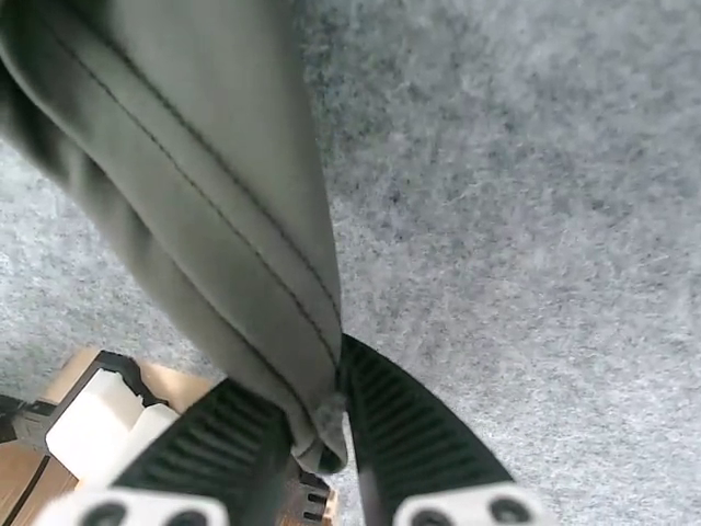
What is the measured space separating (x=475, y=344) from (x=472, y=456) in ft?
0.299

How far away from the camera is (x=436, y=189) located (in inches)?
5.72

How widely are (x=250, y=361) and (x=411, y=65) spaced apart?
0.276ft

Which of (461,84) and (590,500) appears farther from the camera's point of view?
(590,500)

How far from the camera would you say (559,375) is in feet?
0.582

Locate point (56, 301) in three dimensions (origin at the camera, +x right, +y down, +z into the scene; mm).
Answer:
(-122, 15, 199)

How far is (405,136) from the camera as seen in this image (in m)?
0.138

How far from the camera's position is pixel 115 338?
0.205 meters

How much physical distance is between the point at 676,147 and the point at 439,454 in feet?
0.334

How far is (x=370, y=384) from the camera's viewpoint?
0.111 meters

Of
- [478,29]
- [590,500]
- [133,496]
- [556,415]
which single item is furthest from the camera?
[590,500]

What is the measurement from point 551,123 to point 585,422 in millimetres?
118

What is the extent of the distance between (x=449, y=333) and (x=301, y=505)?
5.10 inches

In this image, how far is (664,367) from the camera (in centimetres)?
16.8

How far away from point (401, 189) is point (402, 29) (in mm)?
43

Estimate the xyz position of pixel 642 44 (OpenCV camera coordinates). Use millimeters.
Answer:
(67, -52, 117)

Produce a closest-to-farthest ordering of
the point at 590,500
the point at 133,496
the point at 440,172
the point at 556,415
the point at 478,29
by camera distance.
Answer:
the point at 133,496 → the point at 478,29 → the point at 440,172 → the point at 556,415 → the point at 590,500

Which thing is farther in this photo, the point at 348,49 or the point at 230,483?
the point at 348,49

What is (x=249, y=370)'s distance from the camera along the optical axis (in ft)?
0.366

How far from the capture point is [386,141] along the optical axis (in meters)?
0.140

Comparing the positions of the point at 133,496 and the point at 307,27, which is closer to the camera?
the point at 133,496

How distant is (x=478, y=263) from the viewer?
15.7 cm

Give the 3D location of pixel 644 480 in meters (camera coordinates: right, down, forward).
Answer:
(0.115, 0.088, 0.201)
